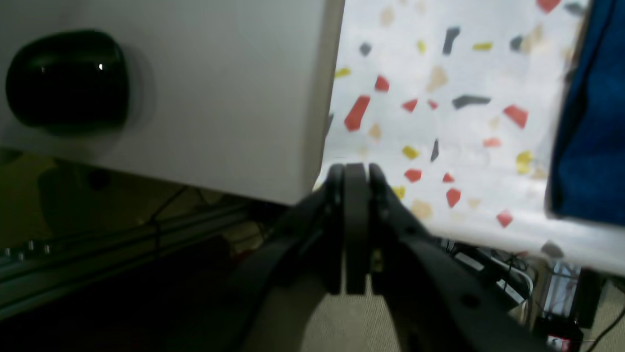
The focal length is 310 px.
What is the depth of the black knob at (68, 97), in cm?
22.3
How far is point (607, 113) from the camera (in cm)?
15.1
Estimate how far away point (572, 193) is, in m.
0.16
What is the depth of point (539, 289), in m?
0.86
